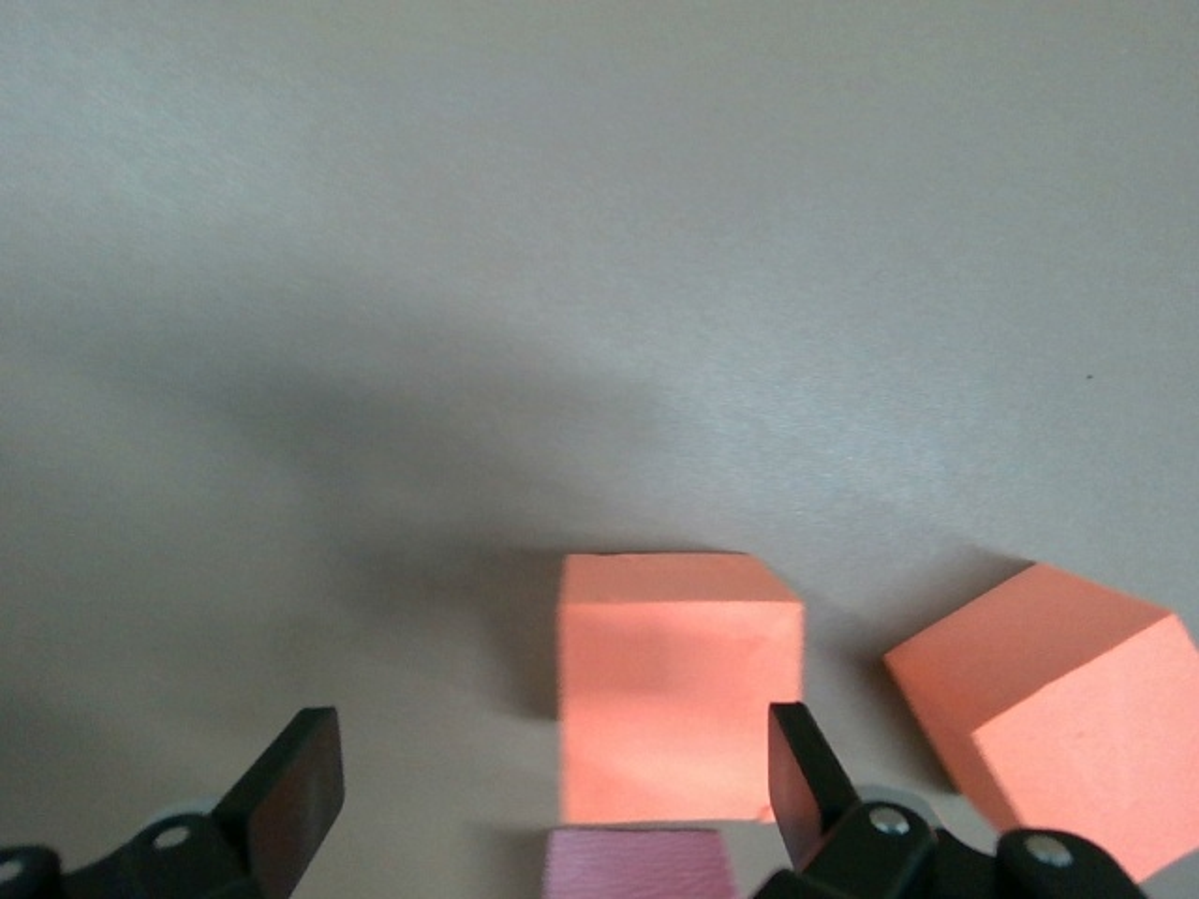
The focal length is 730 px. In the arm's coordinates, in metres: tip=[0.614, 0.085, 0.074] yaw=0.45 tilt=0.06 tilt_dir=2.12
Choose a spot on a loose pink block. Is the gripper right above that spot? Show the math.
Loose pink block: pixel (637, 862)
Spot straight below the gripper: (561, 682)
Offset right in the picture ≈ 0.021 m
Offset up in the picture ≈ -0.077 m
Picture right, in the arm's axes = (cos(yaw), sin(yaw)) = (cos(0.45), sin(0.45)) = (0.900, 0.435)
Picture up, in the arm's axes = (-sin(yaw), cos(yaw)) = (-0.435, 0.900)
Move = offset right × picture right + offset up × picture up = 0.021 × (0.900, 0.435) + (-0.077) × (-0.435, 0.900) = (0.052, -0.060) m
Goal = tip + move = (0.614, 0.085) + (0.052, -0.060) = (0.666, 0.025) m
Length of the move = √(0.052² + (-0.060)²) = 0.079 m
Lined up (within 0.02 m)? 0.079 ≥ 0.02, so no
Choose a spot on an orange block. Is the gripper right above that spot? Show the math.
Orange block: pixel (673, 677)
Spot straight below the gripper: (561, 682)
Offset right in the picture ≈ 0.029 m
Offset up in the picture ≈ 0.000 m
Picture right, in the arm's axes = (cos(yaw), sin(yaw)) = (cos(0.45), sin(0.45)) = (0.900, 0.435)
Picture up, in the arm's axes = (-sin(yaw), cos(yaw)) = (-0.435, 0.900)
Move = offset right × picture right + offset up × picture up = 0.029 × (0.900, 0.435) + 0.000 × (-0.435, 0.900) = (0.026, 0.013) m
Goal = tip + move = (0.614, 0.085) + (0.026, 0.013) = (0.640, 0.098) m
Length of the move = √(0.026² + 0.013²) = 0.029 m
Lined up (within 0.02 m)? 0.029 ≥ 0.02, so no
